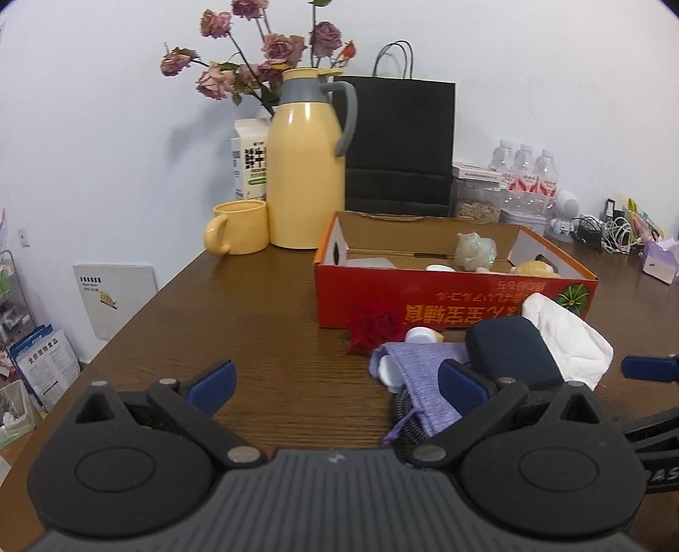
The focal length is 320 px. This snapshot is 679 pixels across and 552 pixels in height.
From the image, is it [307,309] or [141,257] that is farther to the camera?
[141,257]

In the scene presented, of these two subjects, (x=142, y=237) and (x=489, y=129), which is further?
(x=142, y=237)

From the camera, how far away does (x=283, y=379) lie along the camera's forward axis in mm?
260

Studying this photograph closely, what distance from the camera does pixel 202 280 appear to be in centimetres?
43.3

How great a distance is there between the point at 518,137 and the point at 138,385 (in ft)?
2.924

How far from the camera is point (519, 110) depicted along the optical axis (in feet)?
2.024

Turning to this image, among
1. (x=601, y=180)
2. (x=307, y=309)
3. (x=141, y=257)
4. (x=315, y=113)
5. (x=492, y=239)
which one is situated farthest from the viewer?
(x=141, y=257)

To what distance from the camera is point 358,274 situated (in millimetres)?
293

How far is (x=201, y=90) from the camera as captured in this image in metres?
0.461

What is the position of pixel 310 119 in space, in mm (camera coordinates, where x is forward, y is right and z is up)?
(461, -43, 263)

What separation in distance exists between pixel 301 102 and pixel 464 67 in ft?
1.469

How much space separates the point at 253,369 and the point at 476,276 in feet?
0.740

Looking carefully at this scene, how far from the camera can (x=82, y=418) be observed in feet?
0.205

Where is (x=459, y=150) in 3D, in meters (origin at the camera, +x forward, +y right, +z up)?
(0.684, 0.296, 0.325)

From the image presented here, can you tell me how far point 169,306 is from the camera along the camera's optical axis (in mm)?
365

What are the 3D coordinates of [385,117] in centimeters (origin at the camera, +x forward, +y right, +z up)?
(57.6, 9.6, 33.7)

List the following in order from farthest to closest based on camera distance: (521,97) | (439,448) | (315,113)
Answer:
1. (521,97)
2. (315,113)
3. (439,448)

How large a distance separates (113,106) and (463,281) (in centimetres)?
102.8

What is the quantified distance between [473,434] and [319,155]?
48.4 cm

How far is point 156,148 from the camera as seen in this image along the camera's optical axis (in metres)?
0.722

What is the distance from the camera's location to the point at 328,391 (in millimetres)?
247

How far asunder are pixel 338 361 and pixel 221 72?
0.524 m
